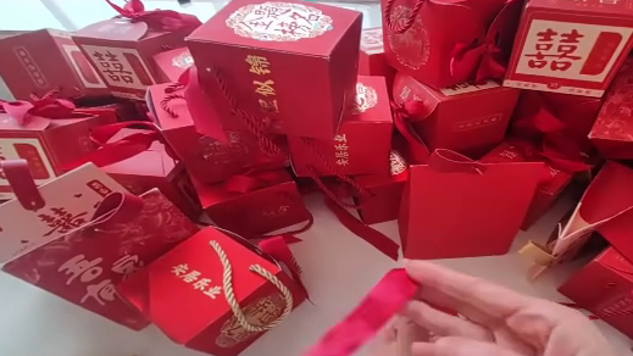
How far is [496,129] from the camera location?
0.39 meters

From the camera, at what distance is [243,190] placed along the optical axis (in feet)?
1.20

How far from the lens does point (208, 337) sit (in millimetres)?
295

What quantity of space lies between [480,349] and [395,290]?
0.190ft

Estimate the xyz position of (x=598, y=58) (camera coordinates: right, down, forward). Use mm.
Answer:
(233, -134, 289)

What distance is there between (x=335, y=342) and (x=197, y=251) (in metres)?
0.19

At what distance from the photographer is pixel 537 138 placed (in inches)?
15.02

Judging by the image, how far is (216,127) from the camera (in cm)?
28.3

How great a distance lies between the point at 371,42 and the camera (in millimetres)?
426

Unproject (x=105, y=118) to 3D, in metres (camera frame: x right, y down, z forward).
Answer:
(-0.226, -0.086, 0.496)

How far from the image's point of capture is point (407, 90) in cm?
39.2

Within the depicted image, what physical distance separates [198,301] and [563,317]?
0.825 feet

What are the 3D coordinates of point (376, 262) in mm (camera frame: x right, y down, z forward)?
(64, 120, 404)

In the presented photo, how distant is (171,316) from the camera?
0.981ft

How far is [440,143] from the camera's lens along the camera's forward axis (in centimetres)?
38.4
